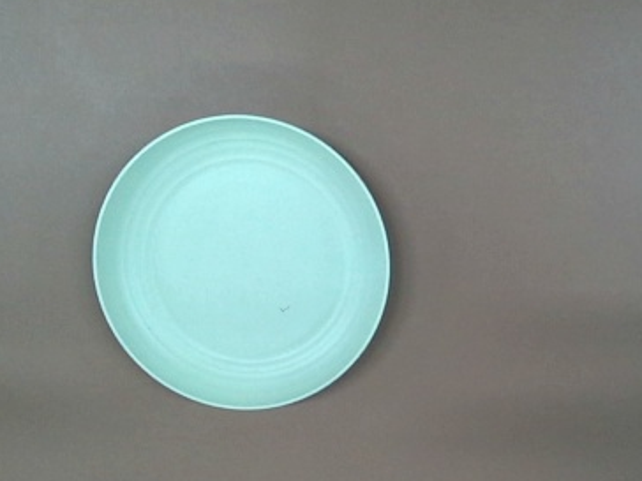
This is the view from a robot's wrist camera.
Input: Locate the green plate and estimate the distance from the camera (cm).
Output: (244,263), 53.5 centimetres
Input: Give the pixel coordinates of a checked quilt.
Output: This image doesn't seem to have a checked quilt in it.
